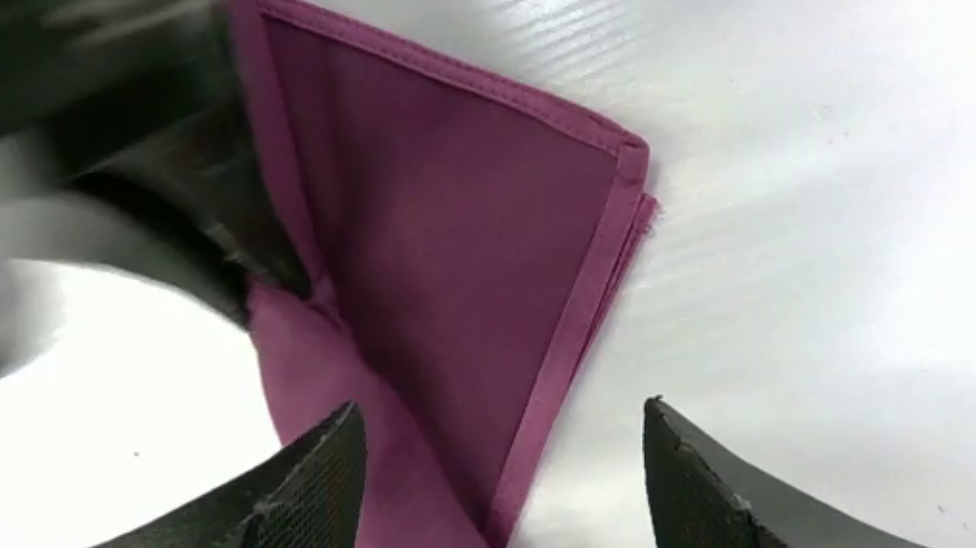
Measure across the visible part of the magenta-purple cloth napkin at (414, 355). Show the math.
Actual size ≈ 9.0 cm
Edge pixels: (259, 365), (590, 344)
Size in the image = √((590 - 259)² + (365 - 344)²) = 332 px
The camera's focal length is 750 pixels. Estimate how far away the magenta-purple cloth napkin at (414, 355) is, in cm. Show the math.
Distance from the camera = focal length · actual size / size in the image = 750 · 9.0 / 332 = 20.3 cm
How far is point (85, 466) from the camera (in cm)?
23.9
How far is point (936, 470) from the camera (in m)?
0.20
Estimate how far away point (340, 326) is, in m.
0.21
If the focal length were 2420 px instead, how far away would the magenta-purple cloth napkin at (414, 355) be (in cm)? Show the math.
Distance from the camera = focal length · actual size / size in the image = 2420 · 9.0 / 332 = 65.6 cm
